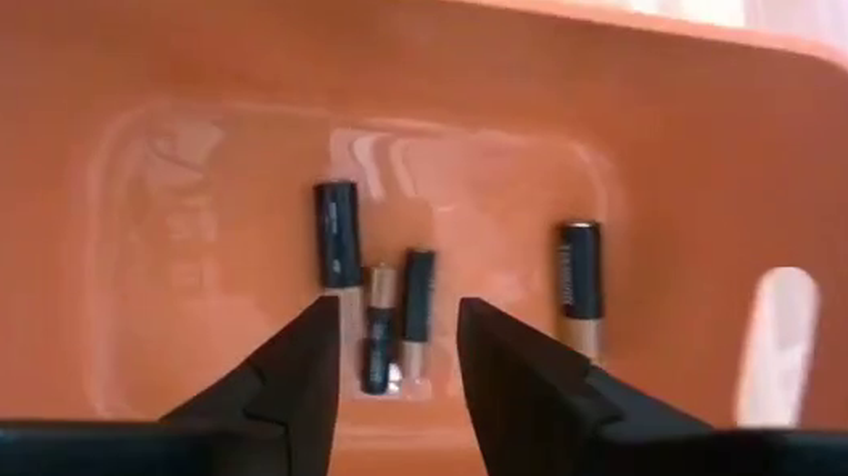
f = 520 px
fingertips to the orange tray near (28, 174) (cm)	10.5
